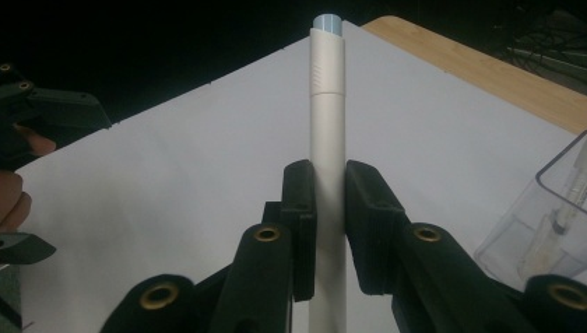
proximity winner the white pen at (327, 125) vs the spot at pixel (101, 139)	the white pen at (327, 125)
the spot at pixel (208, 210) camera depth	29.0cm
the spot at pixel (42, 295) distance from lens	25.2cm
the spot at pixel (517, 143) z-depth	30.2cm
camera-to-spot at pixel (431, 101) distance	35.5cm
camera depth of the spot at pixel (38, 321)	23.9cm
